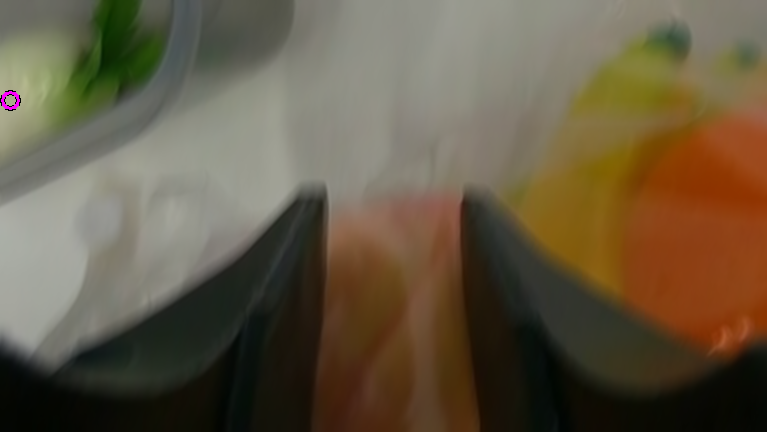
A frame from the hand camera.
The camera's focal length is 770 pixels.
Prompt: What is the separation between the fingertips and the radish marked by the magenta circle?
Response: 23.1 cm

